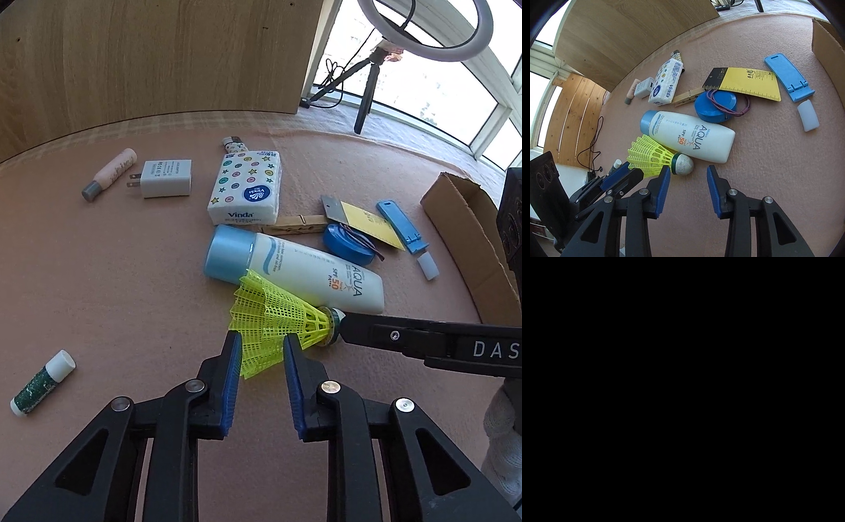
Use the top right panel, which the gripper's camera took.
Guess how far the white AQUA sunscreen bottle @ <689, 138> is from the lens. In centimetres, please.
around 13.2 centimetres
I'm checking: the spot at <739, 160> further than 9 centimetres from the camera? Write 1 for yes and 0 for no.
1
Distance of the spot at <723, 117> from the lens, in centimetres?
around 12.2 centimetres
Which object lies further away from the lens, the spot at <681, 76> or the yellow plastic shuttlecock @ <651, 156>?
the spot at <681, 76>
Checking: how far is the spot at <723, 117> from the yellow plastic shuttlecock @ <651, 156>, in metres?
around 0.092 metres
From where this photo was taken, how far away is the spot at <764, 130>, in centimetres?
around 11.2 centimetres
